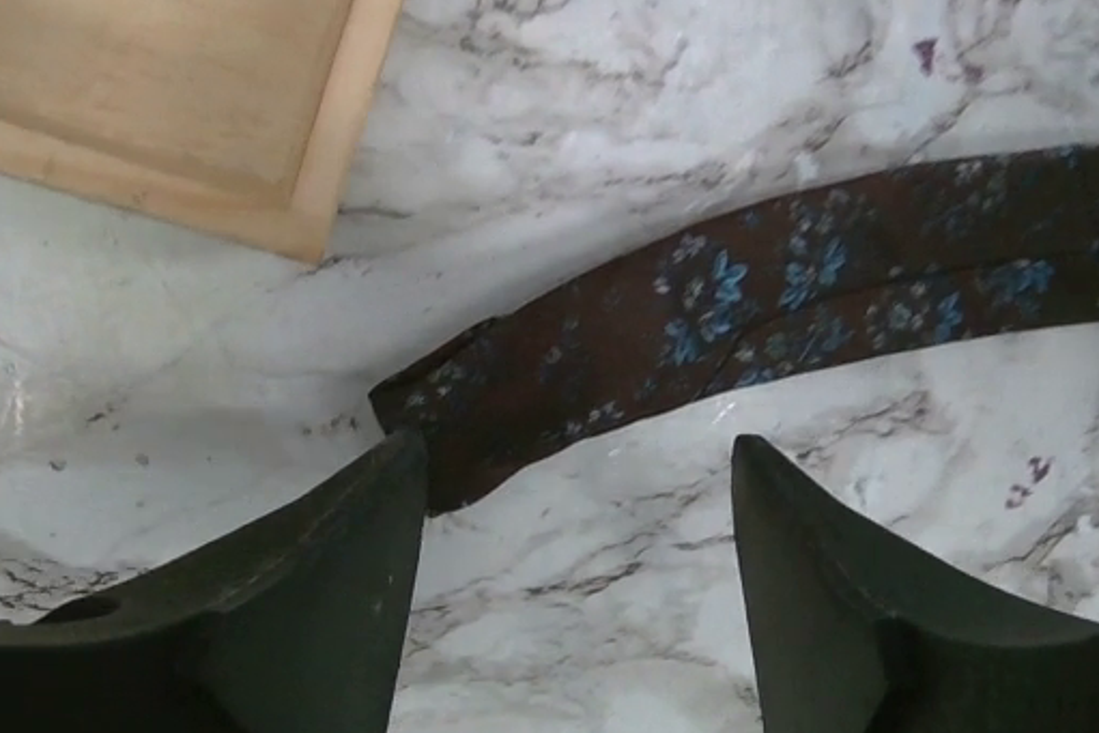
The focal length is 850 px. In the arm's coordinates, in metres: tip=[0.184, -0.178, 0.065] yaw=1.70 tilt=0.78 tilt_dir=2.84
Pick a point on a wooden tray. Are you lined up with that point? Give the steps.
Wooden tray: at (162, 1)
Going straight down, the gripper lands at: (525, 410)
Gap right in the picture ≈ -0.063 m
Gap up in the picture ≈ 0.079 m
Picture right, in the arm's axes = (cos(yaw), sin(yaw)) = (cos(1.70), sin(1.70)) = (-0.129, 0.992)
Picture up, in the arm's axes = (-sin(yaw), cos(yaw)) = (-0.992, -0.129)
Move = gap right × picture right + gap up × picture up = -0.063 × (-0.129, 0.992) + 0.079 × (-0.992, -0.129) = (-0.070, -0.073) m
New position = tip + move = (0.184, -0.178) + (-0.070, -0.073) = (0.114, -0.251) m
Distance to move = √((-0.070)² + (-0.073)²) = 0.101 m
Lined up (within 0.02 m)? 0.101 ≥ 0.02, so no
